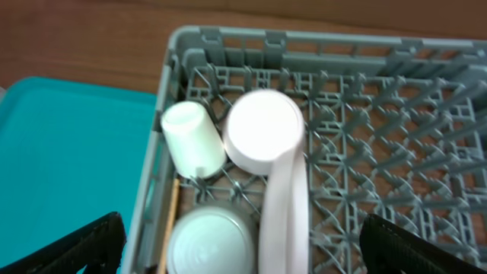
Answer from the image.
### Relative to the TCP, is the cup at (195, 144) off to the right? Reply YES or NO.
NO

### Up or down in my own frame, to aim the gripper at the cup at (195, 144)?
Down.

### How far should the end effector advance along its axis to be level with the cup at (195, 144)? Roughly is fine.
20 centimeters.

